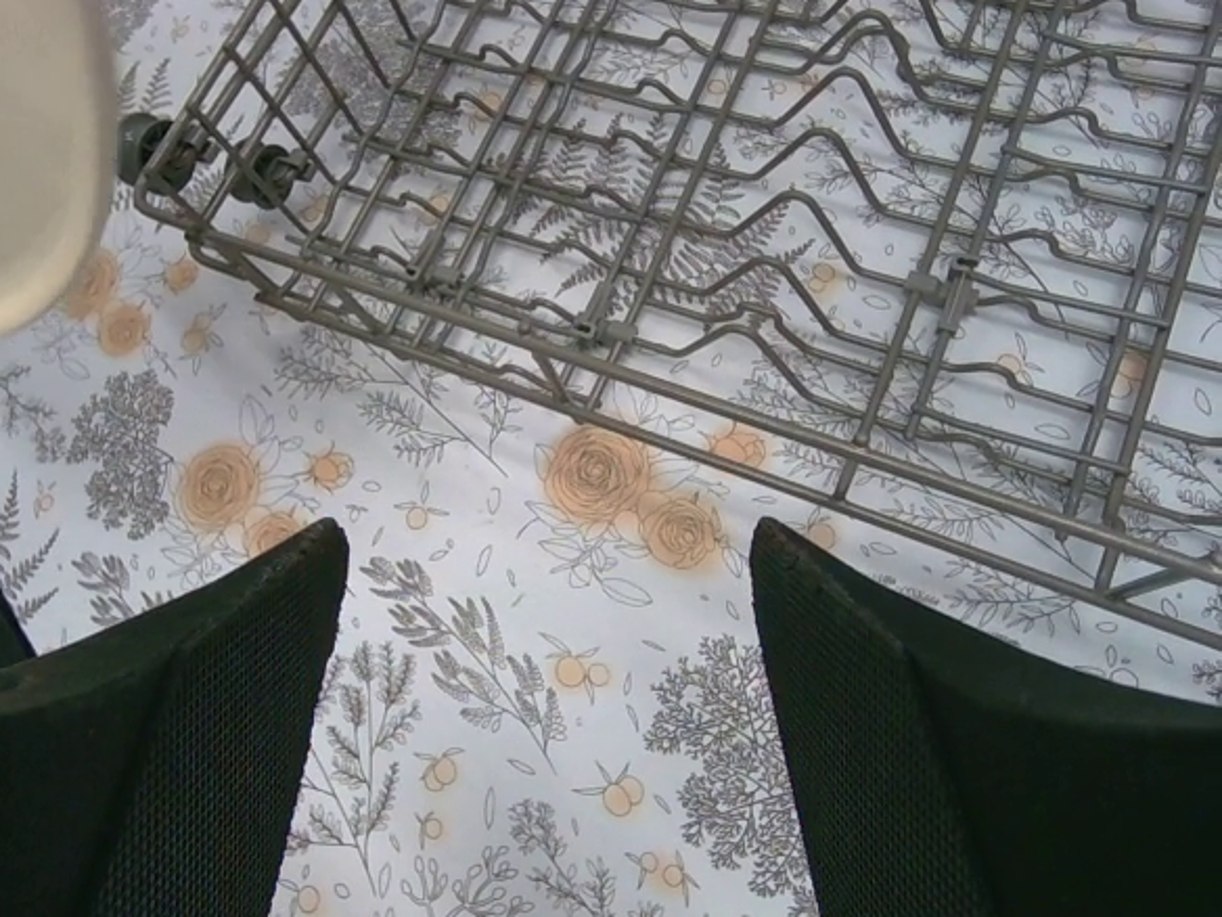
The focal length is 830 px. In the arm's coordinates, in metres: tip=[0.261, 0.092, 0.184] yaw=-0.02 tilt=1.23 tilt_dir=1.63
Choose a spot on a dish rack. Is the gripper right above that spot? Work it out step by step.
Dish rack: at (890, 225)
Where the gripper would land: (645, 636)
Offset right in the picture ≈ 0.107 m
Offset up in the picture ≈ 0.160 m
Picture right, in the arm's axes = (cos(yaw), sin(yaw)) = (cos(-0.02), sin(-0.02)) = (1.000, -0.020)
Picture up, in the arm's axes = (-sin(yaw), cos(yaw)) = (0.020, 1.000)
Move = offset right × picture right + offset up × picture up = 0.107 × (1.000, -0.020) + 0.160 × (0.020, 1.000) = (0.110, 0.158) m
Goal = tip + move = (0.261, 0.092) + (0.110, 0.158) = (0.371, 0.250) m
Length of the move = √(0.110² + 0.158²) = 0.193 m
Lined up (within 0.02 m)? 0.193 ≥ 0.02, so no
